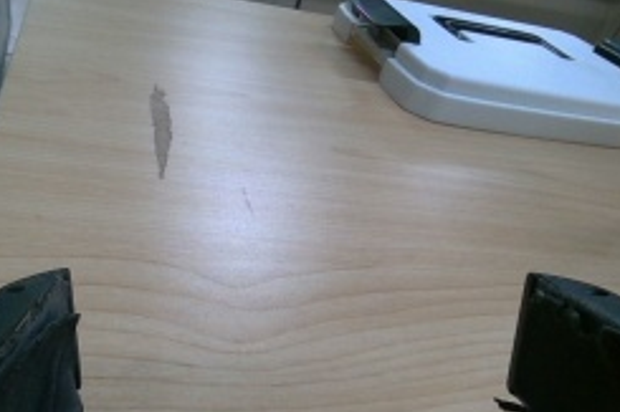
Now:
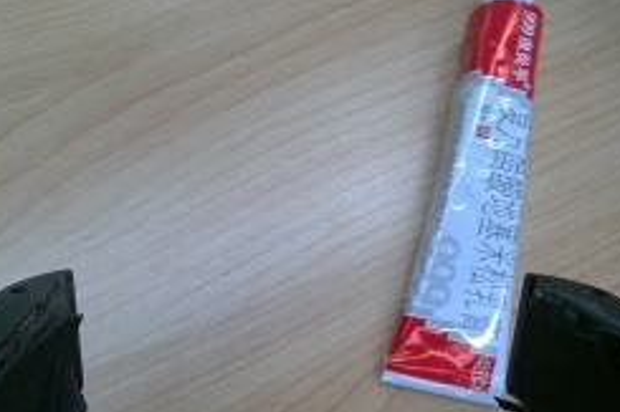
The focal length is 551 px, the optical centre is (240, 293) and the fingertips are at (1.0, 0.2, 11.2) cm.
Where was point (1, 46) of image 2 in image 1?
[272, 230]
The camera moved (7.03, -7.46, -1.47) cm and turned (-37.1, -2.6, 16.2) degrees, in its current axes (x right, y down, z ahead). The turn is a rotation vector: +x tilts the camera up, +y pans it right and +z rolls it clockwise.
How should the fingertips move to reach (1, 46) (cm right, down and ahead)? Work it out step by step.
Match in image 1: (272, 230)
Lens distortion: small
Corrected for the turn = (272, 230) rotated by (37.1, 2.6, -16.2) degrees = (224, -242)
Disparity in y = -242 - 46 = -288 px
Pixels from centre = -242 - 293 = -535 px
Depth = (focal length * move down - pixels from centre * move ahead) / disparity = (551 * (-7.46) - (-535) * (-1.47)) / (-288) = (-4110.46 - 786.45) / (-288) = -4896.91 / (-288) = 17.0 cm
Right of the camera = (x - centre x) * depth / focal length = (1 - 240) * 17.0 / 551 = -7.4 cm
Down from the camera = (y - centre y) * depth / focal length = (46 - 293) * 17.0 / 551 = -7.6 cm
From the fingertips = (right, down, depth) - fingertips = (-7.4, -7.6, 17.0) - (1.0, 0.2, 11.2) = (-8.4, -7.8, 5.8) cm
Between the fingers? no
